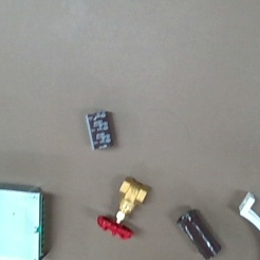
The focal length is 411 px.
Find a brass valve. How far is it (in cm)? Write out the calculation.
Position in the image: (125, 208)
Edge pixels: (118, 221), (138, 182)
Apparent size = √((138 − 118)² + (221 − 182)²) = 44 px
Real size ≈ 5.7 cm
Distance from the camera = focal length × real size ÷ apparent size = 411 × 5.7 ÷ 44 = 53.2 cm
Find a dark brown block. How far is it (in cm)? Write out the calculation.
Position in the image: (199, 234)
Edge pixels: (185, 213), (216, 254)
Apparent size = √((216 − 185)² + (254 − 213)²) = 51 px
Real size ≈ 6.5 cm
Distance from the camera = focal length × real size ÷ apparent size = 411 × 6.5 ÷ 51 = 52.4 cm
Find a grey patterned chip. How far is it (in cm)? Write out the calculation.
Position in the image: (102, 130)
Edge pixels: (97, 110), (104, 149)
Apparent size = √((104 − 97)² + (149 − 110)²) = 40 px
Real size ≈ 5.0 cm
Distance from the camera = focal length × real size ÷ apparent size = 411 × 5.0 ÷ 40 = 51.4 cm
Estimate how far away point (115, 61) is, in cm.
53.7
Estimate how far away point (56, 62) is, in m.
0.547
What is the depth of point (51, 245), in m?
0.581
